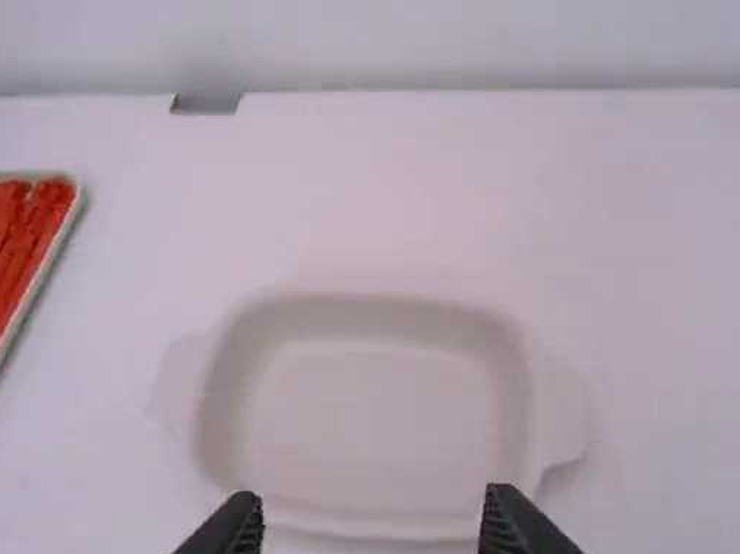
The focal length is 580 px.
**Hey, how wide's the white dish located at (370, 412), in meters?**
about 0.141 m

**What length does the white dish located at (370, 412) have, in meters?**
about 0.215 m

